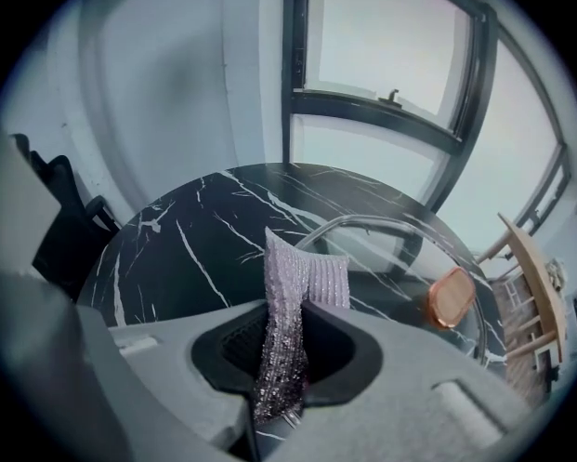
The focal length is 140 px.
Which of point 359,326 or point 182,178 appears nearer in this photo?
point 359,326

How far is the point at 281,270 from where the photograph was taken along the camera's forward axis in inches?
3.94

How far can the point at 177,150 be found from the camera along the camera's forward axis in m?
0.385

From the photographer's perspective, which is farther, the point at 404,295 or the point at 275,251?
the point at 404,295

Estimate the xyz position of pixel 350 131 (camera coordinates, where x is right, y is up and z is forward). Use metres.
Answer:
(0.291, 0.468, 0.542)

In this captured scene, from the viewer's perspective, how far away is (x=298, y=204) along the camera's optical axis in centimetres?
24.9

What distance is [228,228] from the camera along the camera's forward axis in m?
0.207

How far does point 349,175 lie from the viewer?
0.343 meters

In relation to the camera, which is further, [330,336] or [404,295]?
[404,295]

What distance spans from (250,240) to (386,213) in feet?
0.824

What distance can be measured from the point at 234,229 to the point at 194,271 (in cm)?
8.3

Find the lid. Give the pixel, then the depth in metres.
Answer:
[384, 238], 0.192 metres

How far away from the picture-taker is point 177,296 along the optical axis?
13.2 centimetres

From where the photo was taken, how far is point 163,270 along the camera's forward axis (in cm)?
15.2

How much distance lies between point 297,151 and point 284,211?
1.881 ft

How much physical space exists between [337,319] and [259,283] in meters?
0.098

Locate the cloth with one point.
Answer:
(304, 280)

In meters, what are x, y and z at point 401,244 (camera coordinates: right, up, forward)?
(0.178, -0.021, 0.183)

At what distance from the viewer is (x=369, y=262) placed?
0.541 feet
